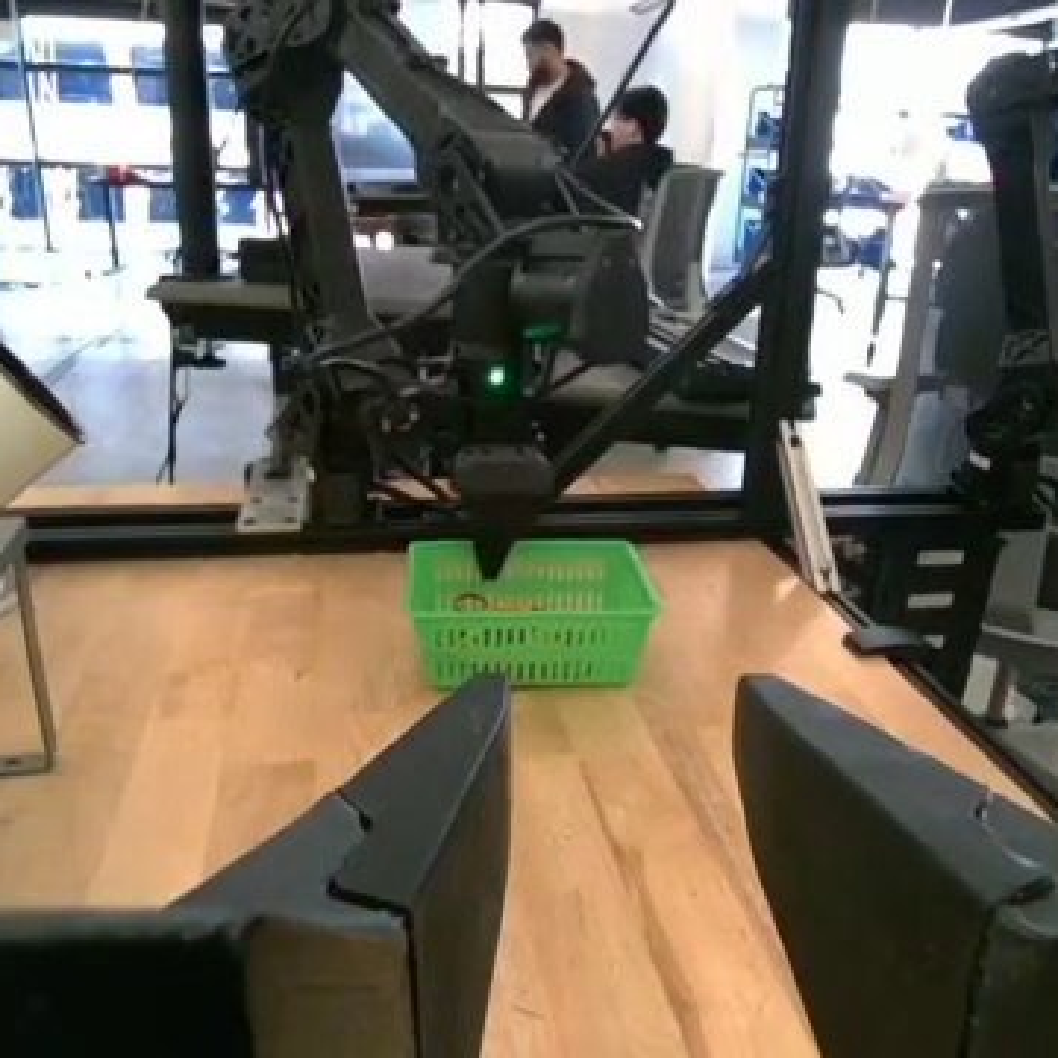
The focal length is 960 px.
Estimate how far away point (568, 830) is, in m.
0.465
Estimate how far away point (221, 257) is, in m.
1.172
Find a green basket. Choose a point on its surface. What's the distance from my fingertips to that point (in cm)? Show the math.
Where the fingertips would meet: at (627, 705), depth ≈ 11.0 cm
Green basket: at (548, 627), depth ≈ 57.4 cm
Forward = object depth − fingertip depth = 57.4 − 11.0 = 46.4 cm
Right of the fingertips ≈ -0.5 cm
Down from the fingertips ≈ 3.4 cm
Straight-line distance = √(forward² + right² + down²) = √(46.4² + (-0.5)² + 3.4²) = 46.5 cm
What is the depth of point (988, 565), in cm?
88.1
